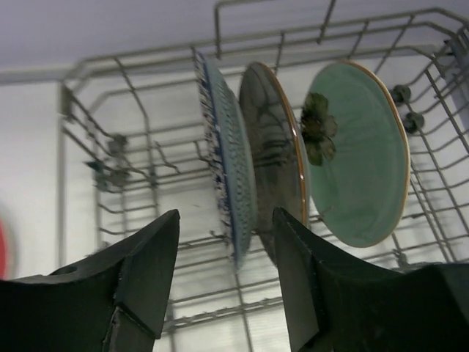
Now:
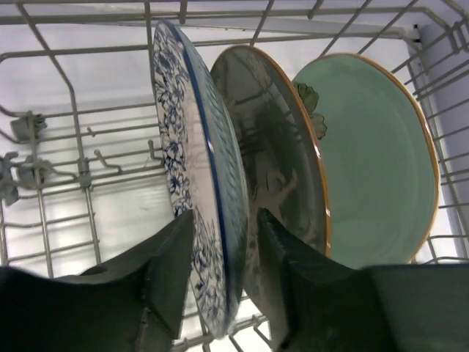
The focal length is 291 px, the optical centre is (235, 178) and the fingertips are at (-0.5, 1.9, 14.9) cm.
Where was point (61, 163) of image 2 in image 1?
[137, 168]
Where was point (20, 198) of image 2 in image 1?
[109, 191]
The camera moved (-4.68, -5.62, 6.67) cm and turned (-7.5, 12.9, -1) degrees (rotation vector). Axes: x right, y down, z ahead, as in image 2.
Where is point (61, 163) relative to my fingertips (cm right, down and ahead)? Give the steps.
Same point in image 1: (137, 168)
Lens distortion: small
Corrected for the turn = (137, 168) rotated by (7.5, -12.9, 1) degrees = (55, 123)
Shift in y = 123 - 163 = -40 px
Pixels from centre = 123 - 178 = -55 px
Depth = (focal length · move down - pixels from centre · move ahead) / shift = (291 · (-5.62) - (-55) · 6.67) / (-40) = (-1635.42 - (-366.85)) / (-40) = -1268.57 / (-40) = 31.7 cm
Right of the camera ≈ -19.3 cm
Down from the camera ≈ -1.6 cm
Offset = (right, down, depth) - fingertips = (-19.3, -1.6, 31.7) - (-0.5, 1.9, 14.9) = (-18.8, -3.5, 16.8) cm
Is that point where the fingertips would close? no
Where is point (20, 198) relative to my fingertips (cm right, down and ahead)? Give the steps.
Same point in image 1: (109, 191)
Lens distortion: small
Corrected for the turn = (109, 191) rotated by (7.5, -12.9, 1) degrees = (21, 149)
Shift in y = 149 - 198 = -49 px
Pixels from centre = 149 - 178 = -29 px
Depth = (focal length · move down - pixels from centre · move ahead) / shift = (291 · (-5.62) - (-29) · 6.67) / (-49) = (-1635.42 - (-193.43)) / (-49) = -1441.99 / (-49) = 29.4 cm
Right of the camera ≈ -22.1 cm
Down from the camera ≈ 2.1 cm
Offset = (right, down, depth) - fingertips = (-22.1, 2.1, 29.4) - (-0.5, 1.9, 14.9) = (-21.6, 0.2, 14.5) cm
Is that point where the fingertips would close? no
